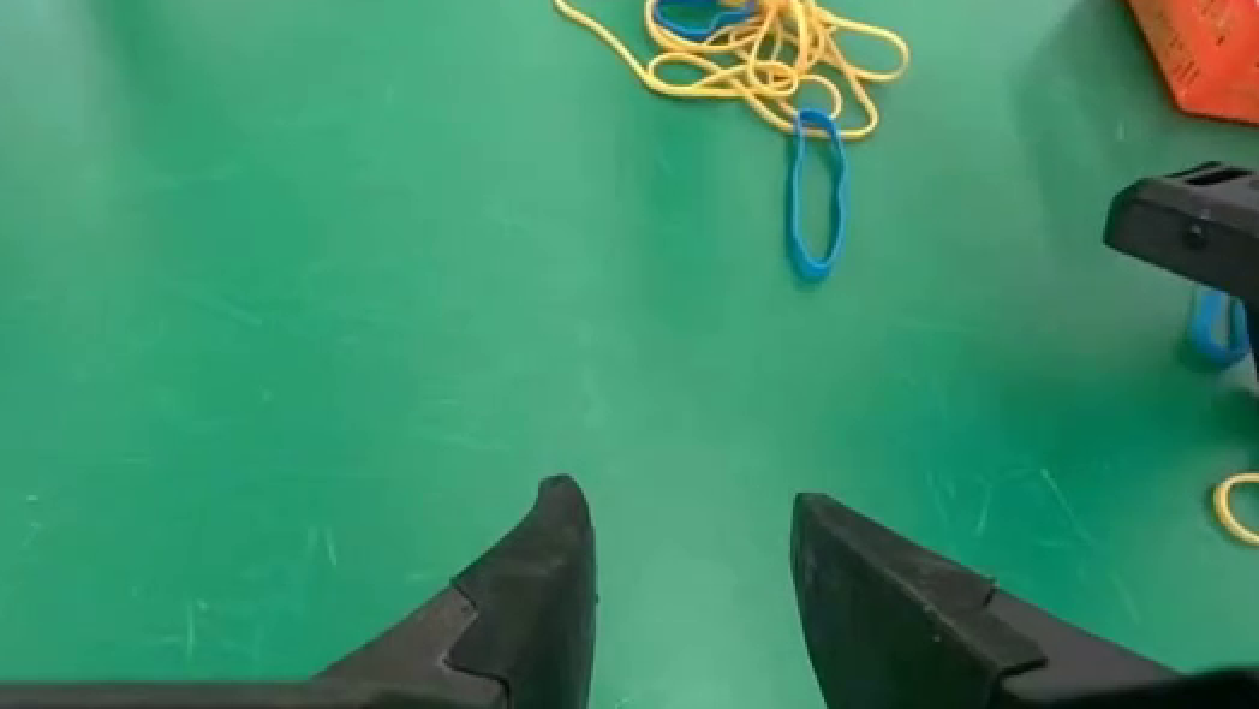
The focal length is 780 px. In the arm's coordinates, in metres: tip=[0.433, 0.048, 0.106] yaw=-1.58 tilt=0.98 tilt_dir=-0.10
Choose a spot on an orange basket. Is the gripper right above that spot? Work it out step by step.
Orange basket: pixel (1243, 56)
Where the gripper would land: (608, 700)
Offset right in the image ≈ 0.266 m
Offset up in the image ≈ 0.263 m
Image right, in the arm's axes = (cos(yaw), sin(yaw)) = (cos(-1.58), sin(-1.58)) = (-0.009, -1.000)
Image up, in the arm's axes = (-sin(yaw), cos(yaw)) = (1.000, -0.009)
Move = offset right × image right + offset up × image up = 0.266 × (-0.009, -1.000) + 0.263 × (1.000, -0.009) = (0.261, -0.268) m
New position = tip + move = (0.433, 0.048) + (0.261, -0.268) = (0.694, -0.220) m
Length of the move = √(0.261² + (-0.268)²) = 0.374 m
Lined up (within 0.02 m)? 0.374 ≥ 0.02, so no
